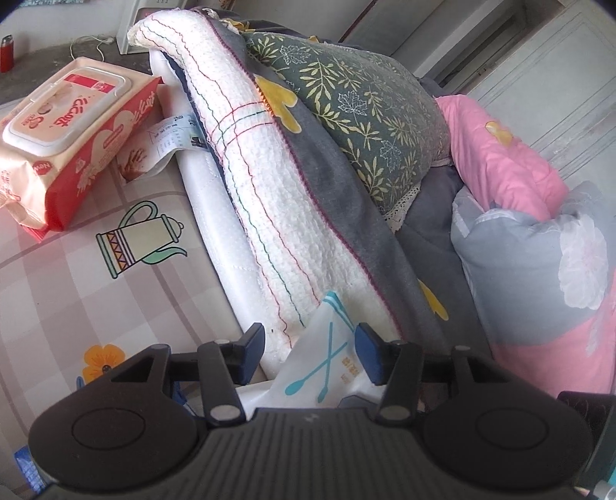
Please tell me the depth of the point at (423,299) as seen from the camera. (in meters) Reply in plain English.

In this image, the depth of the point at (423,299) is roughly 0.221 m.

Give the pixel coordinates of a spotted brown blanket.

I can't find the spotted brown blanket in this picture.

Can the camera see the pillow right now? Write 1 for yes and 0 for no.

1

